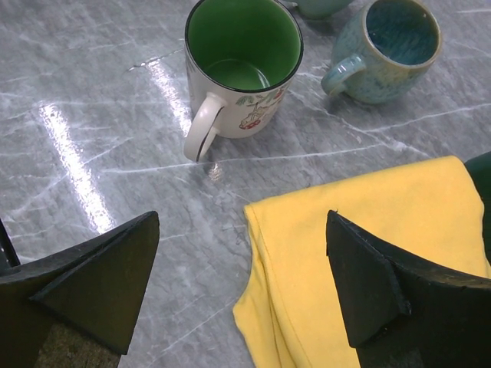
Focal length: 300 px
Which side edge, right or left, could the yellow cloth at [423, 206] reach with the shorter sideways trip? Right.
Which way should the yellow cloth at [423, 206] be pushed to move it toward the middle of the photo, right or left? Left.
